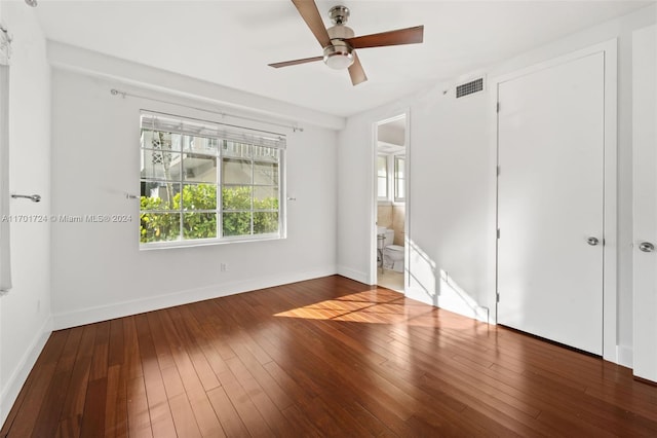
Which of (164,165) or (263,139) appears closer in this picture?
(164,165)

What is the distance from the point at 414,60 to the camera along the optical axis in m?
2.79

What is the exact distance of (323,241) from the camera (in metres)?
4.81

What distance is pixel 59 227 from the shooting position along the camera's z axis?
2717mm

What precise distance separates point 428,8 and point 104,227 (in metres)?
3.66

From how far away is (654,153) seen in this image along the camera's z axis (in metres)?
1.97

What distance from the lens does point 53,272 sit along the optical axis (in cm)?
269

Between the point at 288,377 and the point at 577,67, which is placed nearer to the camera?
the point at 288,377

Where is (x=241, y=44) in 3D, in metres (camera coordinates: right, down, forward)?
(-0.80, -1.61, 2.55)

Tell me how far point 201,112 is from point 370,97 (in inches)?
87.5

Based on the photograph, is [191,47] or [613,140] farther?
[191,47]

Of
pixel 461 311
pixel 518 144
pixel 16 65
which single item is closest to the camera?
pixel 16 65

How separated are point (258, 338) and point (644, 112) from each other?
11.6 ft

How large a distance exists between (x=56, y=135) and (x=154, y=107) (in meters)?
0.94

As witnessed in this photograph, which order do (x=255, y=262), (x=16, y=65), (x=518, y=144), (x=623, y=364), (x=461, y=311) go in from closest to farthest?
(x=16, y=65) → (x=623, y=364) → (x=518, y=144) → (x=461, y=311) → (x=255, y=262)

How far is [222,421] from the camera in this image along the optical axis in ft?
5.20

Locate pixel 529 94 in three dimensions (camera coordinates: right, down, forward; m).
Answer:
(1.91, -1.19, 2.63)

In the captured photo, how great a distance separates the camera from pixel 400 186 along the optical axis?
20.6ft

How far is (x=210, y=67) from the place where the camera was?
9.74 feet

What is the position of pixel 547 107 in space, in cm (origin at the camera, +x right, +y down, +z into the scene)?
(200, -102, 252)

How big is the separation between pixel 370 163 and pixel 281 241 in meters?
1.83

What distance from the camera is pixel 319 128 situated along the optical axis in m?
4.67

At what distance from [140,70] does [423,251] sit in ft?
12.7
